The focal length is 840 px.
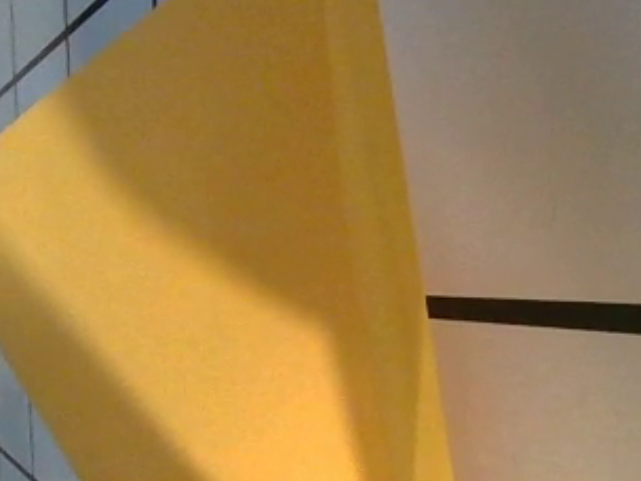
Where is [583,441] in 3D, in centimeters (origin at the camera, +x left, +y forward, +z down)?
(-3.7, 11.4, 2.9)

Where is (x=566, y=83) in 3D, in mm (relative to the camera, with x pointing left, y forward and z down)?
(-35, 119, -22)

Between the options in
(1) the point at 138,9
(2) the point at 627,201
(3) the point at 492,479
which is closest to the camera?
(2) the point at 627,201

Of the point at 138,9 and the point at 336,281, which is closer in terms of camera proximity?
the point at 336,281

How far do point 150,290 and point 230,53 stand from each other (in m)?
0.039

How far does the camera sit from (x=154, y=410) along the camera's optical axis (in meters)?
0.136

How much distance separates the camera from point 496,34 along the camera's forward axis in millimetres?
131

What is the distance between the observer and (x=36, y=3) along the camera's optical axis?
390 millimetres

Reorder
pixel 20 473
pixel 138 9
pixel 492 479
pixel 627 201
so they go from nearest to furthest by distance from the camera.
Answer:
pixel 627 201
pixel 492 479
pixel 138 9
pixel 20 473

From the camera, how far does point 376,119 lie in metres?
0.124

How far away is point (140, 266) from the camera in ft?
0.448

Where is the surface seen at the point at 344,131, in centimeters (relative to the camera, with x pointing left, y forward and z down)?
(-0.4, 12.3, -1.5)

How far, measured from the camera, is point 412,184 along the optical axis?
0.491ft

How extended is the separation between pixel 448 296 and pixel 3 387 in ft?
1.357

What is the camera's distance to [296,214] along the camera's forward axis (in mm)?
127

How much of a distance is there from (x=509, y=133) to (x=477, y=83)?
0.012m

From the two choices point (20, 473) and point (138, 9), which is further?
point (20, 473)

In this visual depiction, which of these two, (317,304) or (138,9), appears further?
(138,9)

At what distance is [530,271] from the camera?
0.406ft

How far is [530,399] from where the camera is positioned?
0.404 feet

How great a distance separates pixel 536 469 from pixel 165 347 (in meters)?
0.062

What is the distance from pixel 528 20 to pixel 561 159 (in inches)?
0.87

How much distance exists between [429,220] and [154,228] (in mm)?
46
